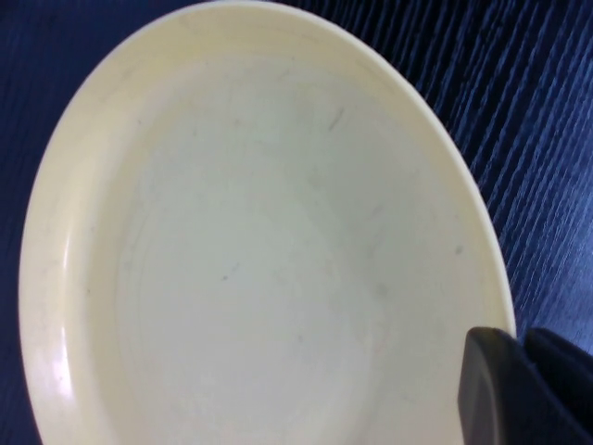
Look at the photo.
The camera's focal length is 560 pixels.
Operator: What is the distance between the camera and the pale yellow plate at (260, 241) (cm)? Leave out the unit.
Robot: 19.3
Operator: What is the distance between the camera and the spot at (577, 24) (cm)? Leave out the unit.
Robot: 21.0
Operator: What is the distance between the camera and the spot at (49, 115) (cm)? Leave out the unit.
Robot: 23.9
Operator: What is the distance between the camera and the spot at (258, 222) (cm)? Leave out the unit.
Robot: 19.3
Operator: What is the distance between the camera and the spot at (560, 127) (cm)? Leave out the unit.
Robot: 21.2
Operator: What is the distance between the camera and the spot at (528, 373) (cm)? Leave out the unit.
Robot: 9.1
